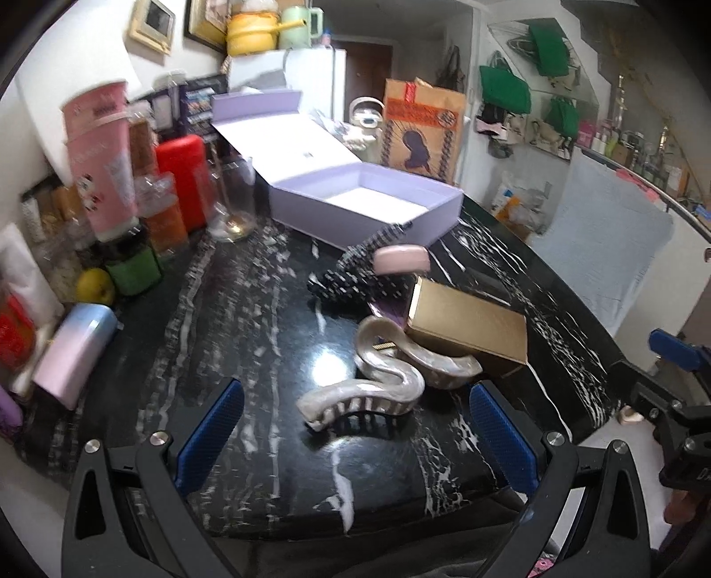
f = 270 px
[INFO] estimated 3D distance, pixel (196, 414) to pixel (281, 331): 15.9 centimetres.
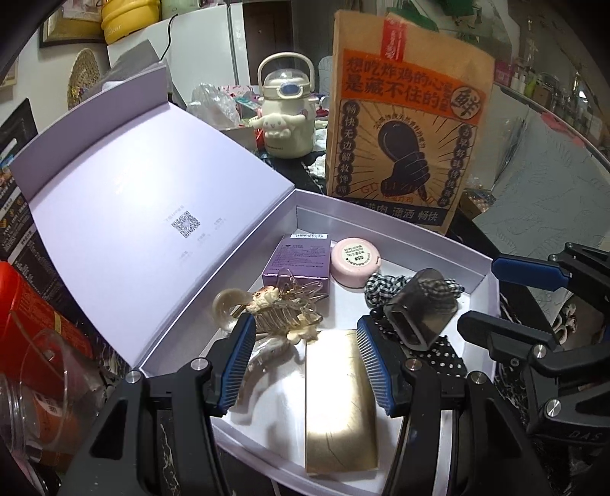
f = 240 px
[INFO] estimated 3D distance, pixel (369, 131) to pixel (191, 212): 16.9 centimetres.
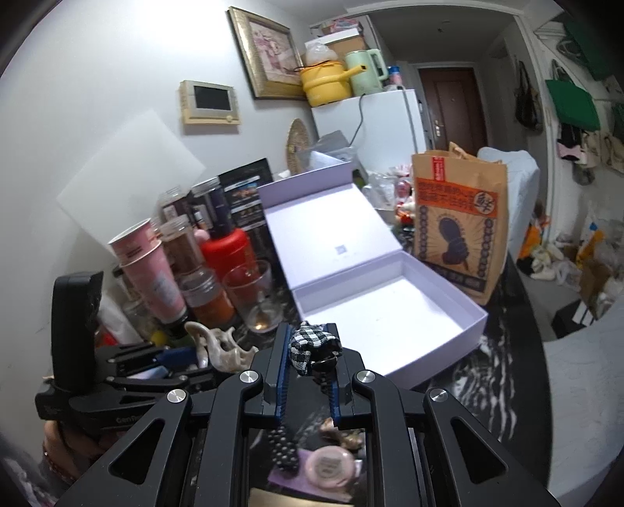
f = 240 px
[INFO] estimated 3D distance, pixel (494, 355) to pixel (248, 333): 41.2 centimetres.
